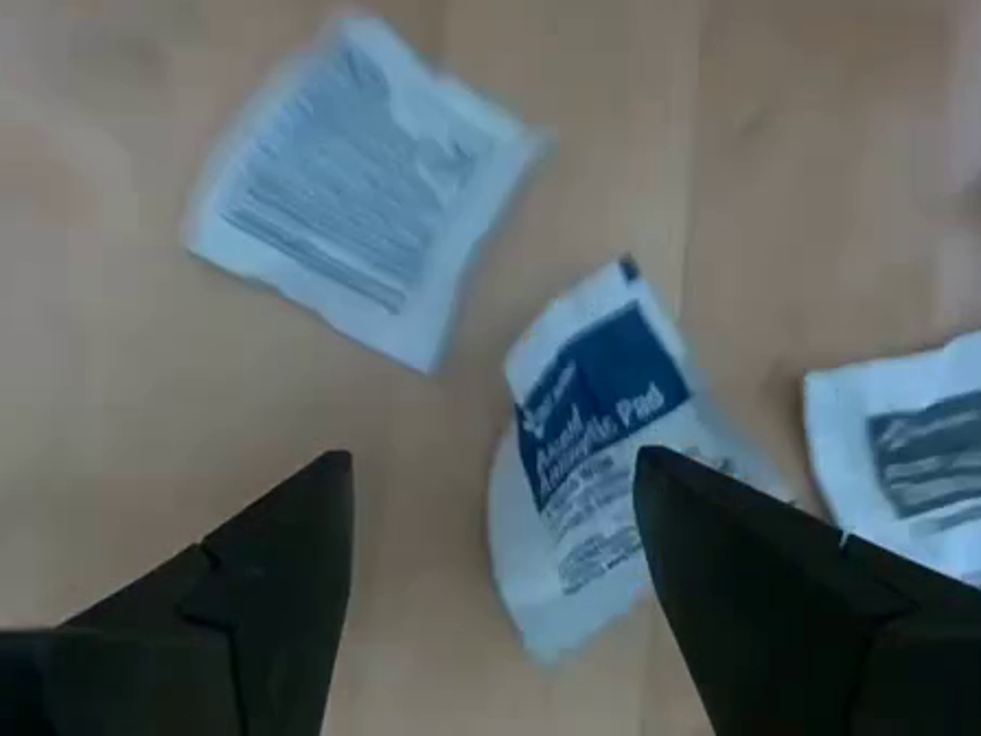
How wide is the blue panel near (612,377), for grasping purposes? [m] About 0.016m.
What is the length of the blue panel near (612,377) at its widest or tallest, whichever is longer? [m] About 0.029m.
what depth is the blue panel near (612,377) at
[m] About 0.116m.
